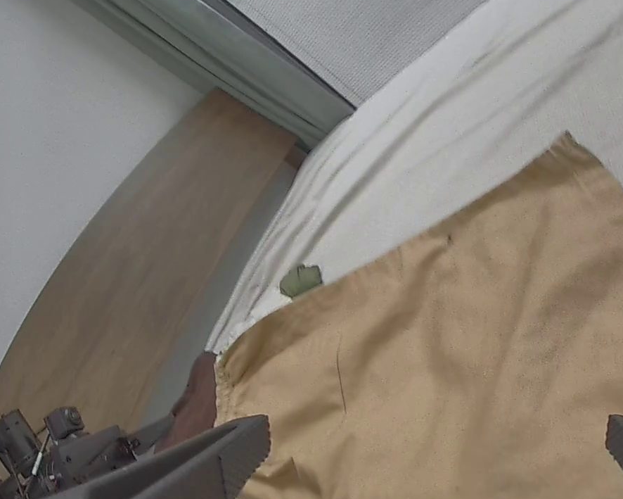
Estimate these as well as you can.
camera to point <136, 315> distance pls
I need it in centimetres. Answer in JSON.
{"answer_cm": 103.7}
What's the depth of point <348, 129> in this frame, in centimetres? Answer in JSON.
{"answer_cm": 113.7}
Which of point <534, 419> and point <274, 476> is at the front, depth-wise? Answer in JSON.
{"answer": "point <534, 419>"}
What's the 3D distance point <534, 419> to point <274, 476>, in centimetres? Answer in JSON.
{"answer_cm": 26.1}
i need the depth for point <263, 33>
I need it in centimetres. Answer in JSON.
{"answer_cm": 129.4}
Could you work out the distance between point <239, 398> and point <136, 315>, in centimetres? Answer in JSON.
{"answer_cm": 73.3}
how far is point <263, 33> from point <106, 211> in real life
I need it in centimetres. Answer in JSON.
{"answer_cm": 82.3}
